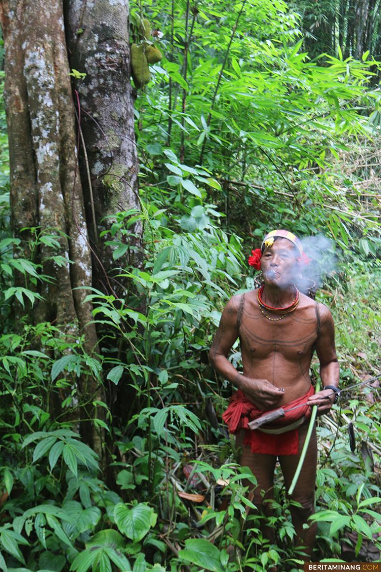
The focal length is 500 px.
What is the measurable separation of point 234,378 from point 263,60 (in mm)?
3687

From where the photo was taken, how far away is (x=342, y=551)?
261 centimetres

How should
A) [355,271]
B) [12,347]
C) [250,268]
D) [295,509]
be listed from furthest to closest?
[355,271] > [250,268] > [295,509] > [12,347]

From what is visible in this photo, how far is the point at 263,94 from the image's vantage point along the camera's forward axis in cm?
415

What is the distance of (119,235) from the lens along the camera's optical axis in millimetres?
2805

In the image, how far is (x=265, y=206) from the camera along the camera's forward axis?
17.1 ft

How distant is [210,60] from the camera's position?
4.09 metres

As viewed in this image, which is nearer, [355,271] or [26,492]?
[26,492]

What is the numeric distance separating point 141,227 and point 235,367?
1059mm

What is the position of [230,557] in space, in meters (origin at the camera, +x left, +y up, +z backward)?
(-0.18, -1.23, -2.29)

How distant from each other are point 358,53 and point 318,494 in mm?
7759

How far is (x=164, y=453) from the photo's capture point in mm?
2480

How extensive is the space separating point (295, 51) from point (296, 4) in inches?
209

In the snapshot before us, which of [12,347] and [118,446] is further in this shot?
[118,446]

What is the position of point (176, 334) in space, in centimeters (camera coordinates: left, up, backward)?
(8, -28, -290)

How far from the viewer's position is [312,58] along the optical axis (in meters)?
8.96

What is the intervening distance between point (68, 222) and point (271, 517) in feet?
5.80

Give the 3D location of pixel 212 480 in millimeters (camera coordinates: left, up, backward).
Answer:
(-123, -1090, -2822)

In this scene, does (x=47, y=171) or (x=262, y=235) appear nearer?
(x=47, y=171)

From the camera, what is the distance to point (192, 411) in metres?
3.06

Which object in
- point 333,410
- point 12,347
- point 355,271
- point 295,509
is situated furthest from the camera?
point 355,271

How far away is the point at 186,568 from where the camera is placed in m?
2.27

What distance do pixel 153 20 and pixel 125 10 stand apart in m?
1.76
